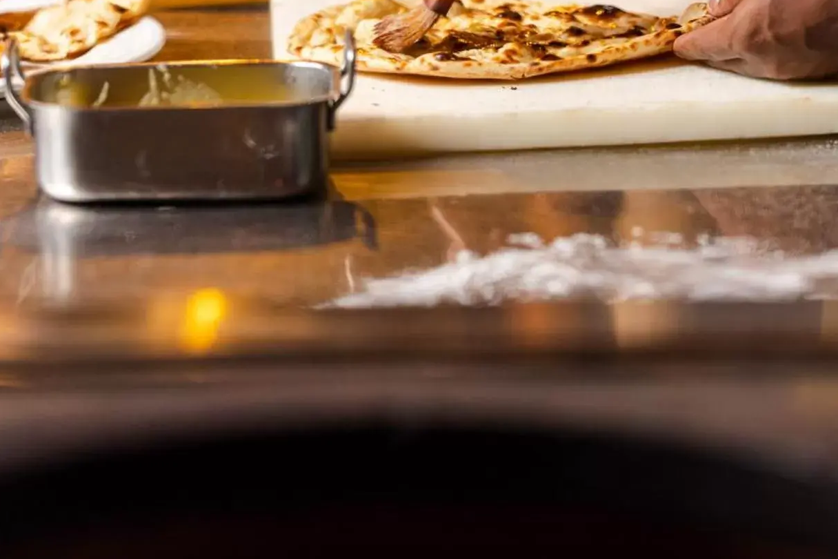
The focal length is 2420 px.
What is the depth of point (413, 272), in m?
1.179
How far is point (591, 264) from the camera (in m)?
1.183
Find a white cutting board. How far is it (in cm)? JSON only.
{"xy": [567, 96], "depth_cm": 139.3}
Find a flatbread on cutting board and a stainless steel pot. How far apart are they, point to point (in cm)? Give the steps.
Flatbread on cutting board: at (495, 35), depth ~ 150.7 cm
Stainless steel pot: at (180, 127), depth ~ 122.0 cm
Gap in the image plane ~ 16.8 cm
Depth gap = 150.7 - 122.0 = 28.7 cm
Distance = sqrt(gap in the image plane**2 + depth gap**2) = sqrt(16.8**2 + 28.7**2) = 33.3 cm
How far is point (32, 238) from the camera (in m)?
1.223
